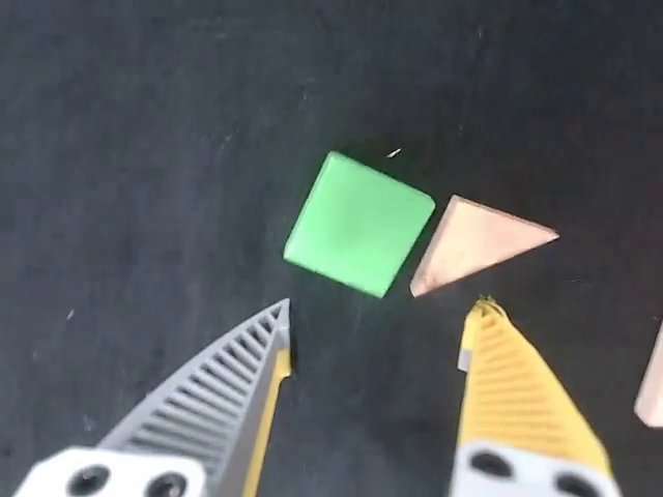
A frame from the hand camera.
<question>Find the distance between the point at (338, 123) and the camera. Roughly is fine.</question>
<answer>14 centimeters</answer>
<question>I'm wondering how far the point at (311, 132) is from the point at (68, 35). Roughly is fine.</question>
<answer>7 centimeters</answer>
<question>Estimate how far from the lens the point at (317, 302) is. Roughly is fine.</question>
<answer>16 centimeters</answer>
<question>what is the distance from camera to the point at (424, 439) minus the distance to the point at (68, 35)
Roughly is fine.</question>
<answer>5 centimeters</answer>
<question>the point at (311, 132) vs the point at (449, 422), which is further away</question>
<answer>the point at (449, 422)</answer>
